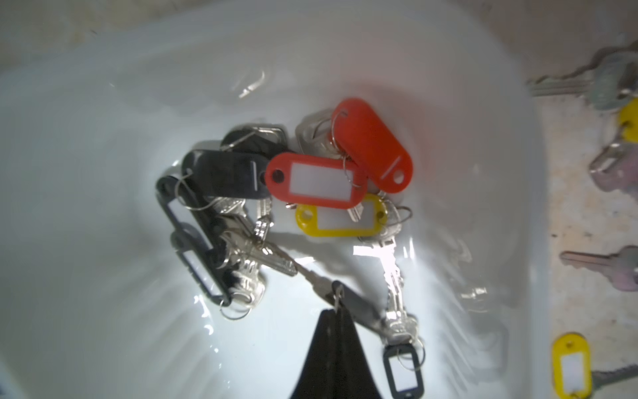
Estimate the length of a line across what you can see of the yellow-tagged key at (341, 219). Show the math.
Physical size ~ 4.6 cm
Opposite edges: (299, 226), (386, 212)
Apparent size = sqrt((386 - 299)**2 + (226 - 212)**2) = 88 px
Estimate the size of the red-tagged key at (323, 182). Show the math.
Physical size ~ 4.9 cm
Opposite edges: (265, 174), (366, 188)
Apparent size = sqrt((366 - 265)**2 + (188 - 174)**2) = 102 px
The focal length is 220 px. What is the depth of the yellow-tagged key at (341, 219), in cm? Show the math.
Distance = focal length * physical size / apparent size = 220 * 4.6 / 88 = 11.5 cm
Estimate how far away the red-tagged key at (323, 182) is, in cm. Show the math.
Distance = focal length * physical size / apparent size = 220 * 4.9 / 102 = 10.6 cm
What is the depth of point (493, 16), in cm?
10.2
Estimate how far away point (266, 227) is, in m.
0.121
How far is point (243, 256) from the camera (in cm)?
12.1
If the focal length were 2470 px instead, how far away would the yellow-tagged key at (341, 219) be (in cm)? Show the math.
Distance = focal length * physical size / apparent size = 2470 * 4.6 / 88 = 129.1 cm
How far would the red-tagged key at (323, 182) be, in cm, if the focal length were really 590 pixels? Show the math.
Distance = focal length * physical size / apparent size = 590 * 4.9 / 102 = 28.3 cm
